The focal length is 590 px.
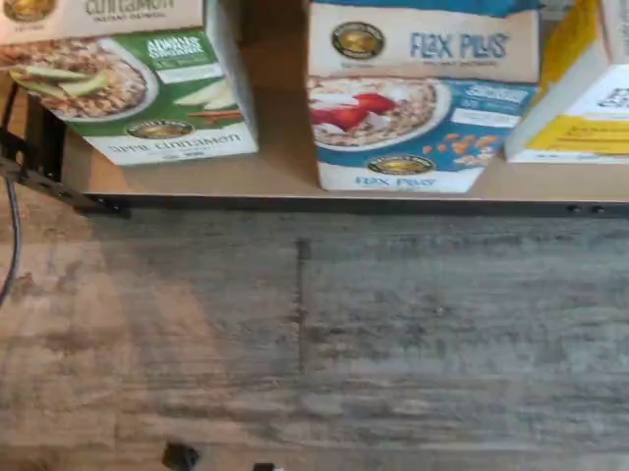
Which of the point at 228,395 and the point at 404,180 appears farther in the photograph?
the point at 228,395

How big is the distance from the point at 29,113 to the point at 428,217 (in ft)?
1.196

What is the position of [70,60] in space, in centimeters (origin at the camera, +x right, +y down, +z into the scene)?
(-14.2, -10.4, 33.5)

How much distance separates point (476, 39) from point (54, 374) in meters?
0.496

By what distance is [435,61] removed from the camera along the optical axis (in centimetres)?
32.0

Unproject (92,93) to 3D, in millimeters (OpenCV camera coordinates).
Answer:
(-144, -96, 373)

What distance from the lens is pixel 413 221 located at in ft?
1.923

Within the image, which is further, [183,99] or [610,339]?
[610,339]

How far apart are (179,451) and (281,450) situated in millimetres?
98

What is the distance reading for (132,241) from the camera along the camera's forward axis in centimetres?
59.7

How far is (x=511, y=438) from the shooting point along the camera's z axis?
0.555 m

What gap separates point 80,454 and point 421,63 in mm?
488

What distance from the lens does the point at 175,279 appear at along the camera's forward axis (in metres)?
0.590

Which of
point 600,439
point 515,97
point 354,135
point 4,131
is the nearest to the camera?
point 515,97

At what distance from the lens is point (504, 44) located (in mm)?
319

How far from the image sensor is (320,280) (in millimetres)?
582

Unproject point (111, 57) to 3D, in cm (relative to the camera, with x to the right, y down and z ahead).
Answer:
(-11.8, -10.6, 33.4)

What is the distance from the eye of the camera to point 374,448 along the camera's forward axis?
56.0 cm

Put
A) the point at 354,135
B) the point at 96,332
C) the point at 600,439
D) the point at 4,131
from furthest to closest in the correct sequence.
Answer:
1. the point at 96,332
2. the point at 600,439
3. the point at 4,131
4. the point at 354,135

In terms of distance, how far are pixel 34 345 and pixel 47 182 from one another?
0.676 ft

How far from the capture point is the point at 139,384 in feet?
1.902

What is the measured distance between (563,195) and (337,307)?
22.8 centimetres

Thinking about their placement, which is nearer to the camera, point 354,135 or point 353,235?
point 354,135
